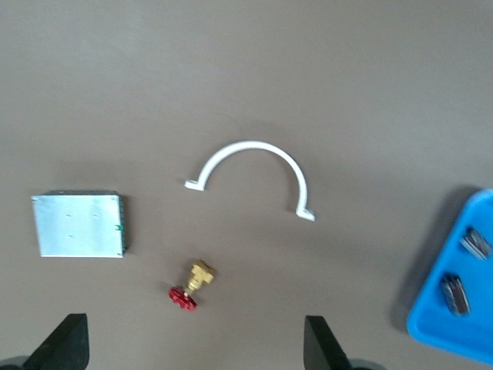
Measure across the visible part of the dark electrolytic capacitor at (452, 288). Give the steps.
Real size ≈ 6.8 cm
Endpoints: (447, 273), (462, 315)
Size in pixels = √((462 - 447)² + (315 - 273)²) = 45 px
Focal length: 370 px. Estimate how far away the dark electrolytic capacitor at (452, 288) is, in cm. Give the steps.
Distance from the camera = focal length · real size / size in pixels = 370 · 6.8 / 45 = 55.9 cm
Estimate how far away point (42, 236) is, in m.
0.56
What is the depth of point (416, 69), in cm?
52.2
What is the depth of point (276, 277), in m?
0.60
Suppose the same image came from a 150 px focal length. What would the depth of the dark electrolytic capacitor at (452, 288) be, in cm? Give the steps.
Distance from the camera = focal length · real size / size in pixels = 150 · 6.8 / 45 = 22.7 cm
